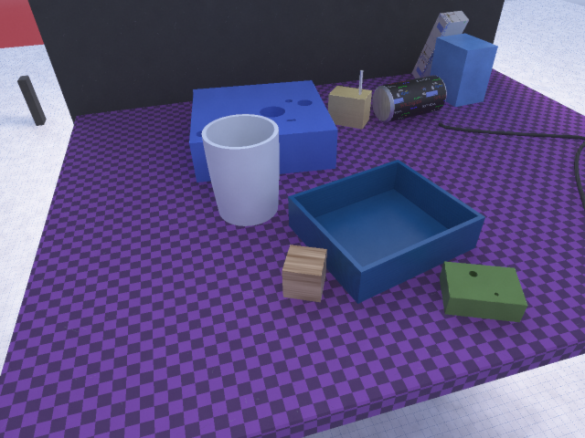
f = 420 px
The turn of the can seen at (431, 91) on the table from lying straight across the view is 24°.
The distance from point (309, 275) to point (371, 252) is 11.0 centimetres.
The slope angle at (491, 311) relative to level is 90°.
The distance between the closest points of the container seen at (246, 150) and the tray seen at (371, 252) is 2.6 centimetres.
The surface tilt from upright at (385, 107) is 0°.
